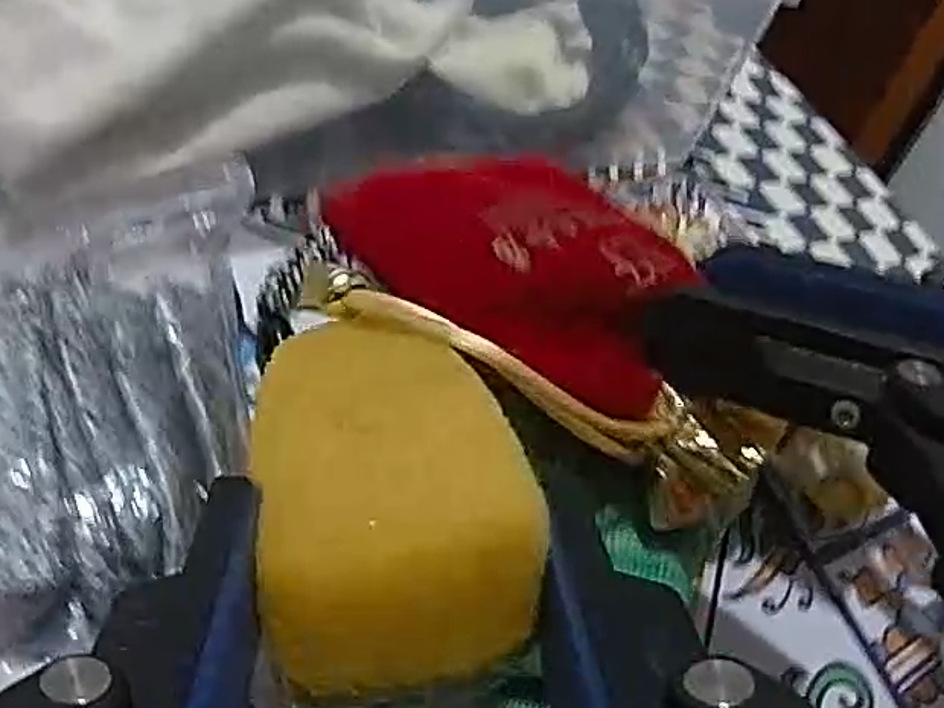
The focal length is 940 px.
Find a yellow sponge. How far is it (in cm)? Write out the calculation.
Pixel: (404, 533)
Opposite edges: (260, 516), (543, 500)
Apparent span = √((543 − 260)² + (516 − 500)²) = 283 px
Actual span ≈ 3.4 cm
Distance = focal length × actual span ÷ apparent span = 940 × 3.4 ÷ 283 = 11.3 cm
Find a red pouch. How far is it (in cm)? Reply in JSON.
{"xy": [506, 244], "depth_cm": 16.2}
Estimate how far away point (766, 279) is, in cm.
16.6
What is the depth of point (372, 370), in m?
0.135
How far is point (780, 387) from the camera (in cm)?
14.3
